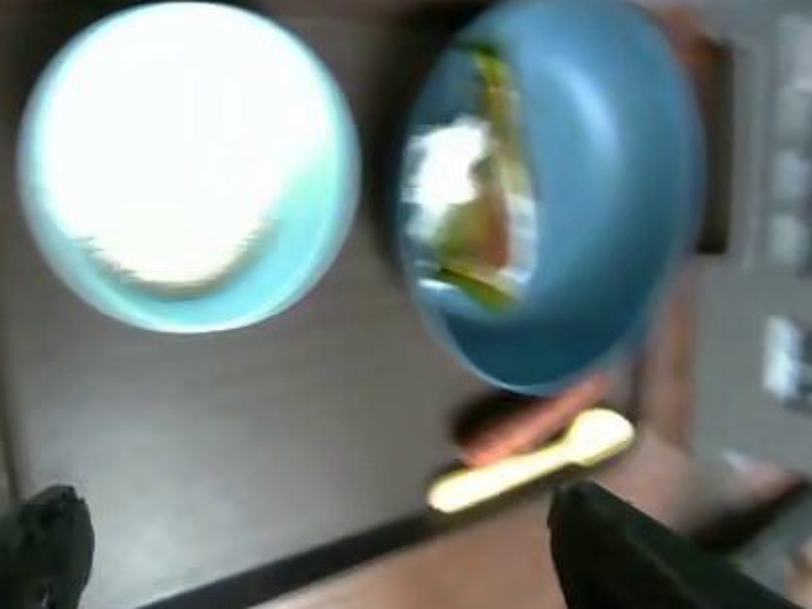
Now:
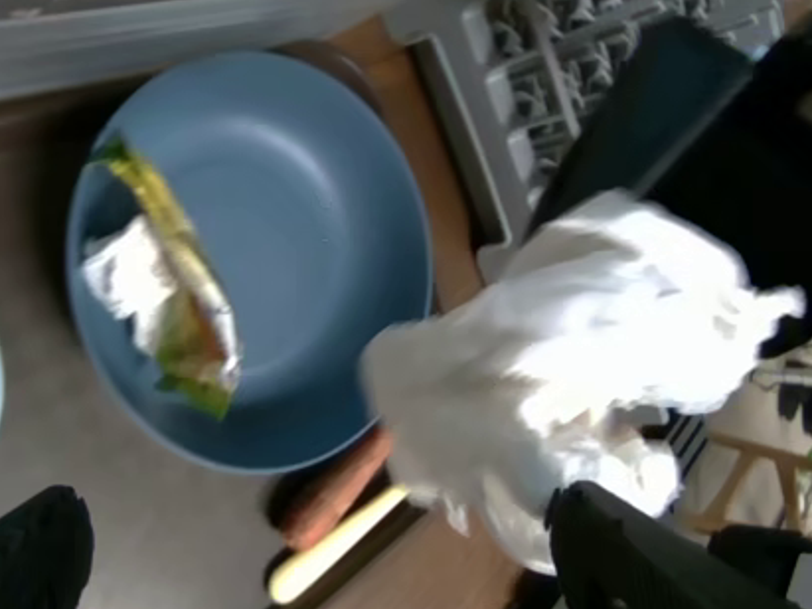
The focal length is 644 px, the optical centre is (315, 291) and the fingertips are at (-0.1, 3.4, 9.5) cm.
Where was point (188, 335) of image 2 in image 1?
[471, 236]
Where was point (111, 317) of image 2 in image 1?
[405, 199]
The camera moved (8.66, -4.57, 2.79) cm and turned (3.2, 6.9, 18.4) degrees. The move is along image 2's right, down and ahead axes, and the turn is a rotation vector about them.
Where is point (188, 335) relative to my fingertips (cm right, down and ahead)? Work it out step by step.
In image 1: (471, 236)
Lens distortion: small
Without the rotation = (471, 236) rotated by (-3.2, -6.9, -18.4) degrees = (373, 239)
Shift in x = 373 - 188 = 185 px
Pixels from centre = 373 - 315 = 58 px
Depth = (focal length * move right - pixels from centre * move ahead) / shift = (644 * 8.66 - 58 * 2.79) / 185 = (5577.04 - 161.82) / 185 = 5415.22 / 185 = 29.3 cm
Right of the camera = (x - centre x) * depth / focal length = (188 - 315) * 29.3 / 644 = -5.8 cm
Down from the camera = (y - centre y) * depth / focal length = (335 - 291) * 29.3 / 644 = 2.0 cm
From the fingertips = (right, down, depth) - fingertips = (-5.8, 2.0, 29.3) - (-0.1, 3.4, 9.5) = (-5.7, -1.4, 19.8) cm
Between the fingers? no
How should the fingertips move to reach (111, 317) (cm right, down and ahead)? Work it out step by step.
In image 1: (405, 199)
Lens distortion: small
Without the rotation = (405, 199) rotated by (-3.2, -6.9, -18.4) degrees = (300, 224)
Shift in x = 300 - 111 = 189 px
Pixels from centre = 300 - 315 = -15 px
Depth = (focal length * move right - pixels from centre * move ahead) / shift = (644 * 8.66 - (-15) * 2.79) / 189 = (5577.04 - (-41.85)) / 189 = 5618.89 / 189 = 29.7 cm
Right of the camera = (x - centre x) * depth / focal length = (111 - 315) * 29.7 / 644 = -9.4 cm
Down from the camera = (y - centre y) * depth / focal length = (317 - 291) * 29.7 / 644 = 1.2 cm
From the fingertips = (right, down, depth) - fingertips = (-9.4, 1.2, 29.7) - (-0.1, 3.4, 9.5) = (-9.3, -2.2, 20.2) cm
Between the fingers? no
